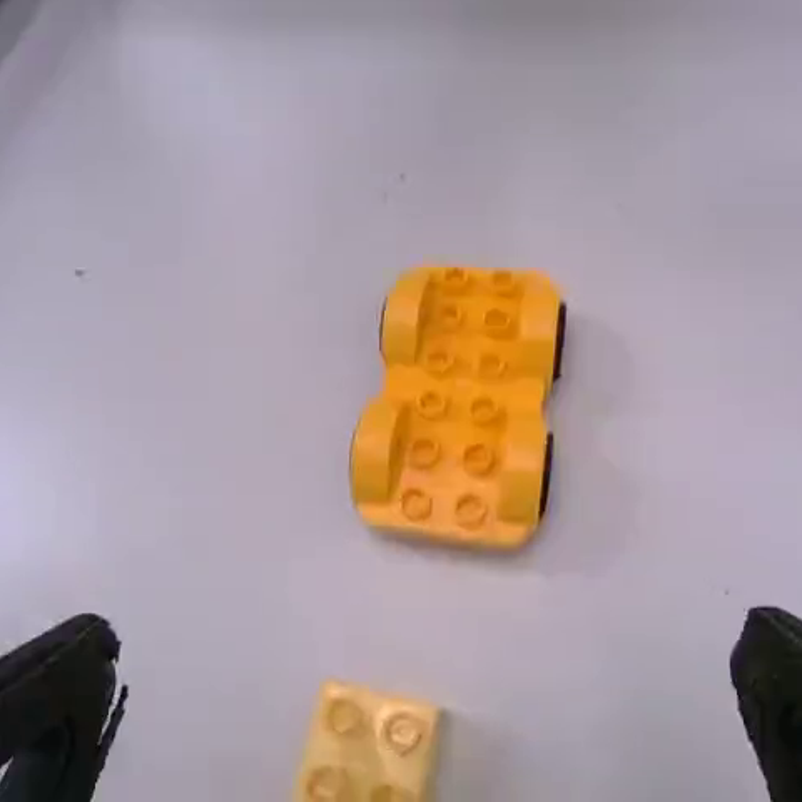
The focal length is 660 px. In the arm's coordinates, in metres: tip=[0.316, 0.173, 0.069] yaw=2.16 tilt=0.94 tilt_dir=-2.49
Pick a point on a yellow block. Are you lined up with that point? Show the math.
Yellow block: pixel (373, 742)
Spot straight below the gripper: (461, 700)
Gap right in the image ≈ -0.022 m
Gap up in the image ≈ -0.012 m
Image right, in the arm's axes = (cos(yaw), sin(yaw)) = (cos(2.16), sin(2.16)) = (-0.556, 0.831)
Image up, in the arm's axes = (-sin(yaw), cos(yaw)) = (-0.831, -0.556)
Move = gap right · image right + gap up · image up = -0.022 · (-0.556, 0.831) + (-0.012) · (-0.831, -0.556) = (0.022, -0.012) m
Goal = tip + move = (0.316, 0.173) + (0.022, -0.012) = (0.338, 0.161) m
Distance to move = √(0.022² + (-0.012)²) = 0.025 m
Lined up (within 0.02 m)? 0.025 ≥ 0.02, so no
